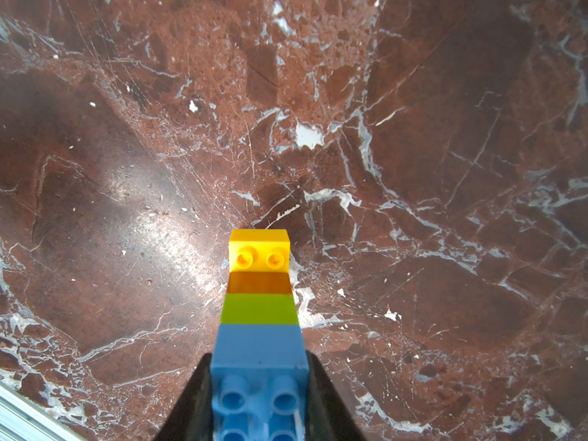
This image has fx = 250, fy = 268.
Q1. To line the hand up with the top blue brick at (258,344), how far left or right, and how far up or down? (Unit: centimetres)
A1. 0.0 to the left and 1.3 up

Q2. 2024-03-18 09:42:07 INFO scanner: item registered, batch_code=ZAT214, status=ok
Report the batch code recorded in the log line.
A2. The batch code is ZAT214.

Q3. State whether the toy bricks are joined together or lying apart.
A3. The toy bricks are joined together.

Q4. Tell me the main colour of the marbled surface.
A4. The marbled surface is mainly reddish brown.

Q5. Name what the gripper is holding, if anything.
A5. A stack of toy bricks

